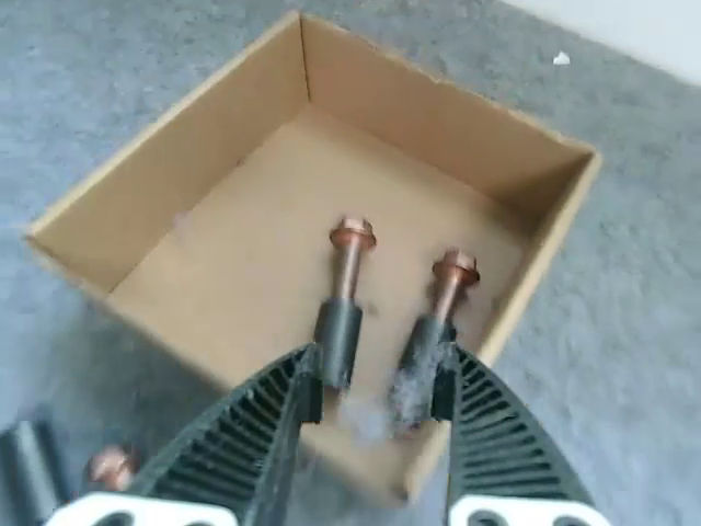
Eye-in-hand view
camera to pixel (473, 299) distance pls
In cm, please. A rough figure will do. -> The camera is 21 cm from pixel (473, 299).
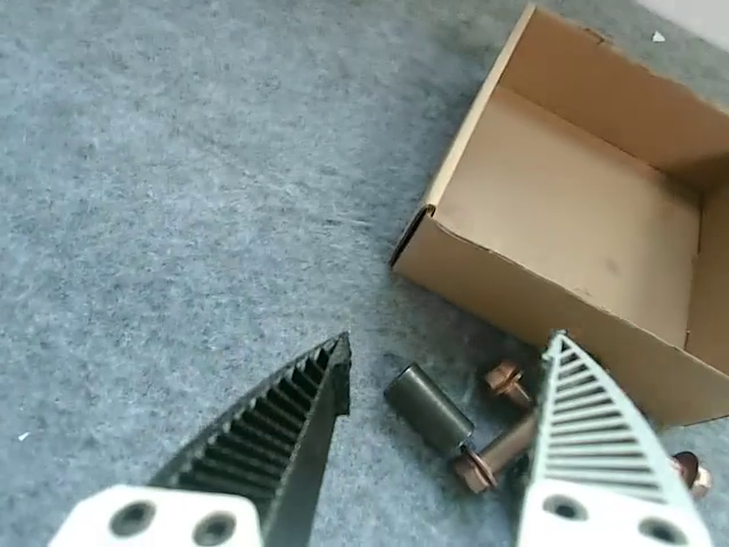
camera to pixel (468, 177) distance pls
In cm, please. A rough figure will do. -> The camera is 26 cm from pixel (468, 177).
